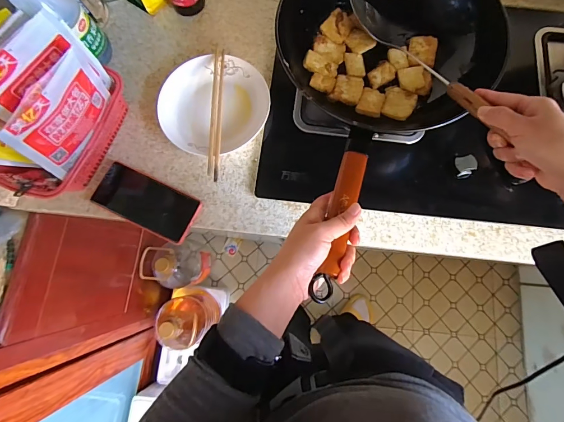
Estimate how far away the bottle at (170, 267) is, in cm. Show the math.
Opposite edges: (138, 267), (211, 266)
Physical span: about 24.0 cm
Span in the image = sqrt((211 - 138)^2 + (267 - 266)^2) = 73 px
Focal length: about 340 px
Depth = focal length * physical span / span in the image = 340 * 24.0 / 73 = 111.8 cm
